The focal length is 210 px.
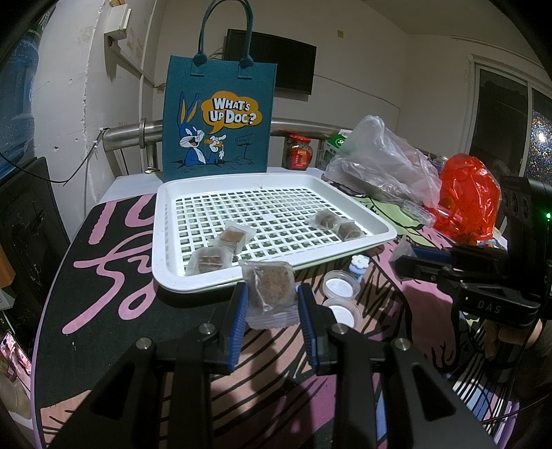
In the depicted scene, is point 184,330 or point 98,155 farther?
point 98,155

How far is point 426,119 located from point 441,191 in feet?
7.475

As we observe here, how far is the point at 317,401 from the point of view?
0.116 m

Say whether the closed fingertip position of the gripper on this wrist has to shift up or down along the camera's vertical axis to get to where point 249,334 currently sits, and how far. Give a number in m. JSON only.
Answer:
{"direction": "down", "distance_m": 0.051}

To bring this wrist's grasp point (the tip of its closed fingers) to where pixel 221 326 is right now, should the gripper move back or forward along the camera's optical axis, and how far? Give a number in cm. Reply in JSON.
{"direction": "back", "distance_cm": 4.9}

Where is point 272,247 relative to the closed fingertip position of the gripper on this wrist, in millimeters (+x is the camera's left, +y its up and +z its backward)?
(1, 18, -121)

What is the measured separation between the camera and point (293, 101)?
1547mm

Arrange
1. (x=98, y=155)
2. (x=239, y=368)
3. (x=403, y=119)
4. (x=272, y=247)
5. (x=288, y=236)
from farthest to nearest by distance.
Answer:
(x=403, y=119)
(x=98, y=155)
(x=288, y=236)
(x=272, y=247)
(x=239, y=368)

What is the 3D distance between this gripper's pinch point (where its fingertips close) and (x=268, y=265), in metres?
0.015

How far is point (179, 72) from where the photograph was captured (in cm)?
31.8

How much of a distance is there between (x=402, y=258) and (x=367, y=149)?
0.396m

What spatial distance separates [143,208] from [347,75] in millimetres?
2167

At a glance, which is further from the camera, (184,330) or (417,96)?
(417,96)

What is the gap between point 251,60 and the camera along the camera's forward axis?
0.362 m

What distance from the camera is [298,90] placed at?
143.4 cm

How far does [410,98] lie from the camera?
1.817m

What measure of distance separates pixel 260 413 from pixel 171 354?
0.093 metres

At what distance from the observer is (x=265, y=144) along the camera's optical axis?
49.0 centimetres

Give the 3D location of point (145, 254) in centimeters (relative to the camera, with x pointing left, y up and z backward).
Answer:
(15.6, -2.5, -22.5)

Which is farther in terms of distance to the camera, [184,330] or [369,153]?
[369,153]

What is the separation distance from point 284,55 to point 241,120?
1.354 metres

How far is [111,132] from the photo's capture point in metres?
0.375

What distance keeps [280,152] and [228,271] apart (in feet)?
5.572

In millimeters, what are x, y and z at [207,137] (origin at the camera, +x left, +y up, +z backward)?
(151, 218, -433)

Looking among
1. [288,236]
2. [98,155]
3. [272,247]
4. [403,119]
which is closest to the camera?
[272,247]

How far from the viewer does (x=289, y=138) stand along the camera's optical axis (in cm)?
58.6

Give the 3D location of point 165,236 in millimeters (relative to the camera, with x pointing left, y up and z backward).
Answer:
(116, -3, -207)
